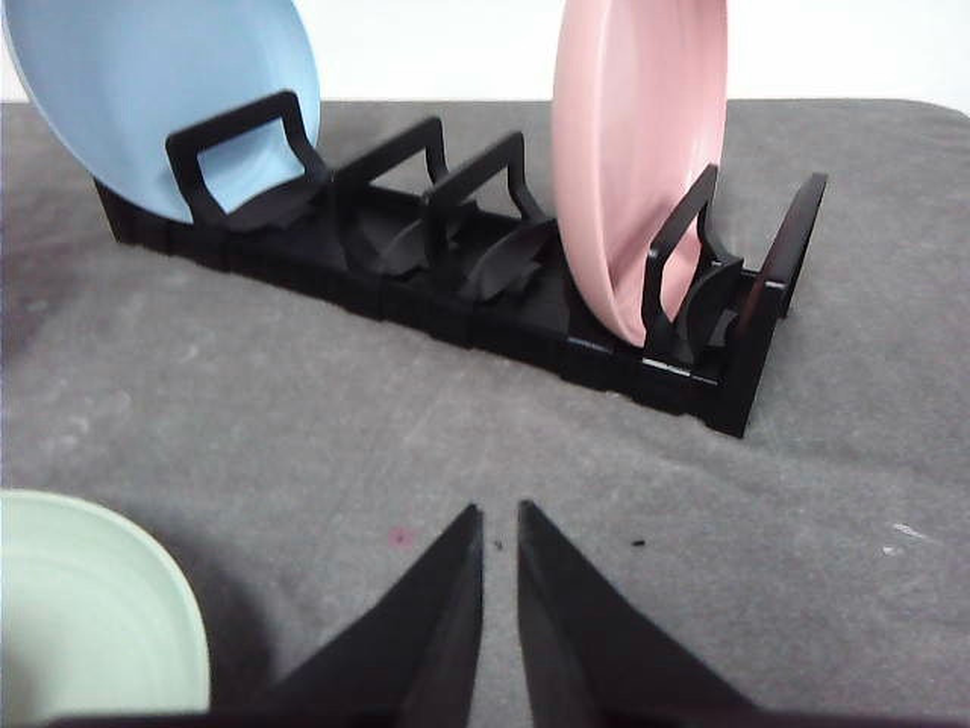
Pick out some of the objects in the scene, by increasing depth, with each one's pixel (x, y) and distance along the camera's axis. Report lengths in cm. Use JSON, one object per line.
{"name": "pink plate", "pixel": [638, 111], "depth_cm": 34.3}
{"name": "light blue plate", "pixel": [112, 79], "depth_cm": 39.5}
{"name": "black dish rack", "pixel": [464, 255], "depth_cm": 40.2}

